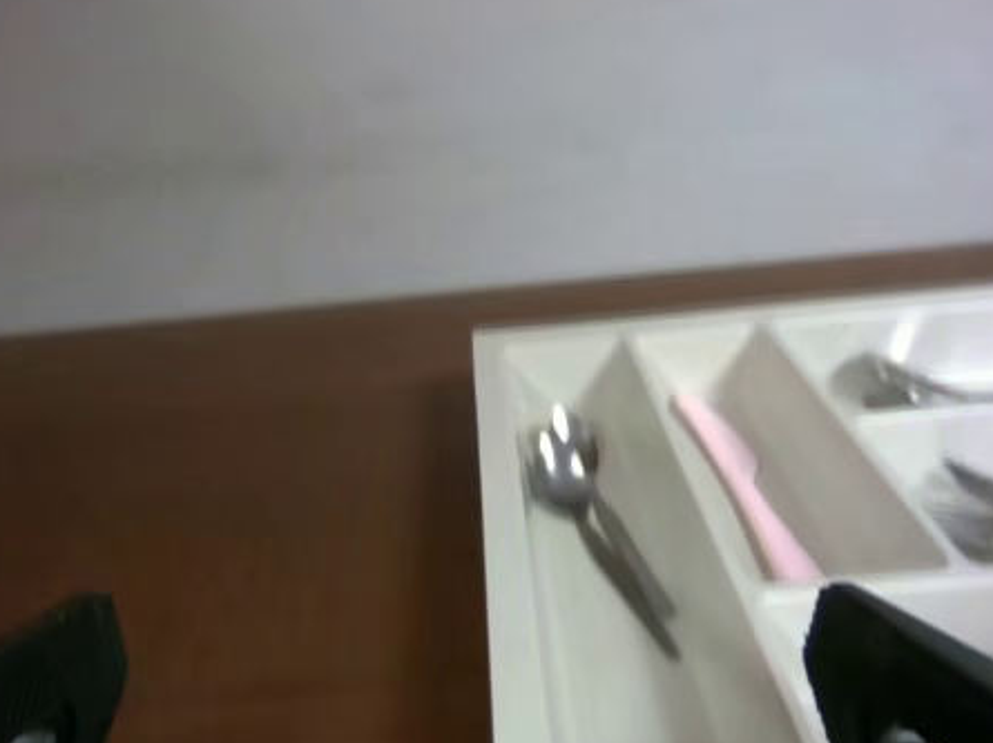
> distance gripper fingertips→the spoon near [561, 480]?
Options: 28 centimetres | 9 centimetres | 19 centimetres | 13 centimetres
28 centimetres
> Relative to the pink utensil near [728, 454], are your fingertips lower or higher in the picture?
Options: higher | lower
lower
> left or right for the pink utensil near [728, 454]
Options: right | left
right
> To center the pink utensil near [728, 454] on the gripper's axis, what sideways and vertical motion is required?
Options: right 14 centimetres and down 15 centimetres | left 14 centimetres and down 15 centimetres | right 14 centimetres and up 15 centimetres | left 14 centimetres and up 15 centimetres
right 14 centimetres and down 15 centimetres
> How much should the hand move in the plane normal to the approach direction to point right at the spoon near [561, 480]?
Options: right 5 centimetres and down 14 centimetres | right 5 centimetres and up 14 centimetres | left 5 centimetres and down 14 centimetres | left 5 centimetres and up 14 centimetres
right 5 centimetres and down 14 centimetres
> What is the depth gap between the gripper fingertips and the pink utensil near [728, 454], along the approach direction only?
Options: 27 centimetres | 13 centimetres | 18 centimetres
27 centimetres
